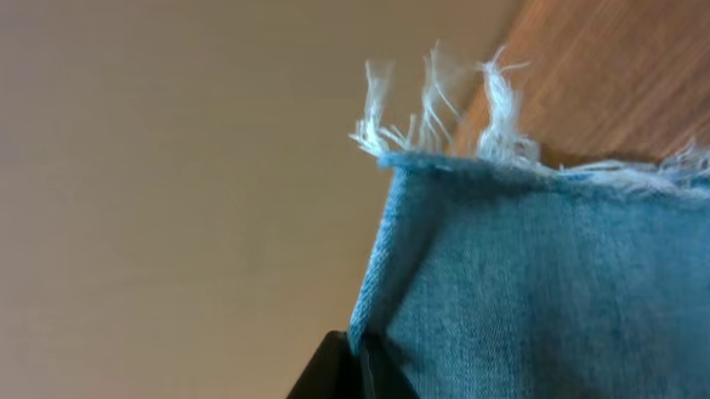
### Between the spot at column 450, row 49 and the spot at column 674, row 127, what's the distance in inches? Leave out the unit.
4.1

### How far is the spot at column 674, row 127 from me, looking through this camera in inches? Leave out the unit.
5.8

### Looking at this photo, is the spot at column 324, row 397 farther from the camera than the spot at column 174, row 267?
no

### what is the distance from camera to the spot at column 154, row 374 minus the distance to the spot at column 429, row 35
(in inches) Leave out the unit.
4.5

